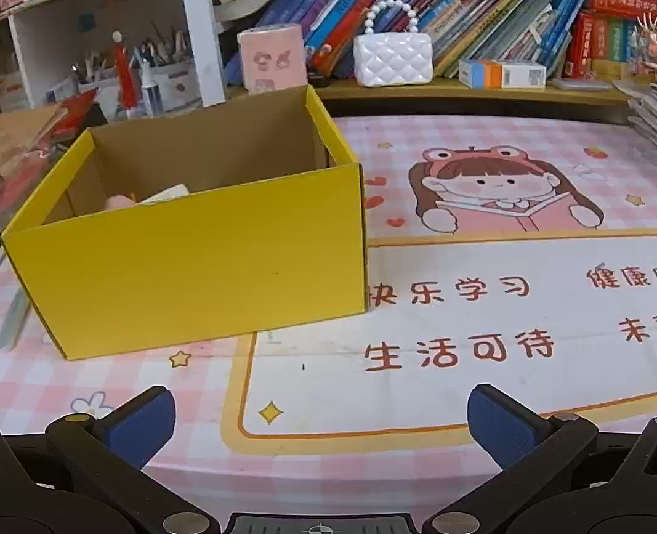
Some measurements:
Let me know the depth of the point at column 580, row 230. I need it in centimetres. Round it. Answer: 41cm.
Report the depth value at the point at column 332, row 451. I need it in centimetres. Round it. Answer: 25cm.
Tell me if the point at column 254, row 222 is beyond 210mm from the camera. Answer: Yep.
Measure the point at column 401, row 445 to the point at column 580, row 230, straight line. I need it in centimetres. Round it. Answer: 30cm.
